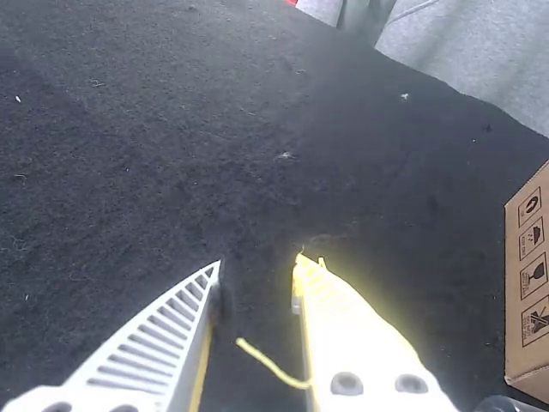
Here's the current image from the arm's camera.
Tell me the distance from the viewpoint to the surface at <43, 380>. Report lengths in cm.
16.8
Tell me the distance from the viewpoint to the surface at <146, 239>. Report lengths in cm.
22.1
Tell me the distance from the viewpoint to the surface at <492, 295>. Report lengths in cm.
24.6
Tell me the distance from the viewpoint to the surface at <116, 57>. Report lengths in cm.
31.9
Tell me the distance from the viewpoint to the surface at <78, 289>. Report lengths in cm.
19.6
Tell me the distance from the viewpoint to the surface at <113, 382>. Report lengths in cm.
8.3
